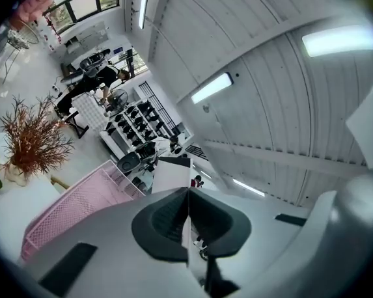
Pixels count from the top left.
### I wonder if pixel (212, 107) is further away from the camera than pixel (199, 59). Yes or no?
Yes.

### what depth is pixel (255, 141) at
6.3 feet.

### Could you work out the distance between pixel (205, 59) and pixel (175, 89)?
5.6 feet.

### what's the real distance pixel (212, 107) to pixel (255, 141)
4.4 feet.

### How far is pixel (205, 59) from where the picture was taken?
4.6 feet.

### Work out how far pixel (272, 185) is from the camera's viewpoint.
7.4 feet.

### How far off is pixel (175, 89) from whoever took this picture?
9.6 feet.

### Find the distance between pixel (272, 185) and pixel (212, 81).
10.3 feet.

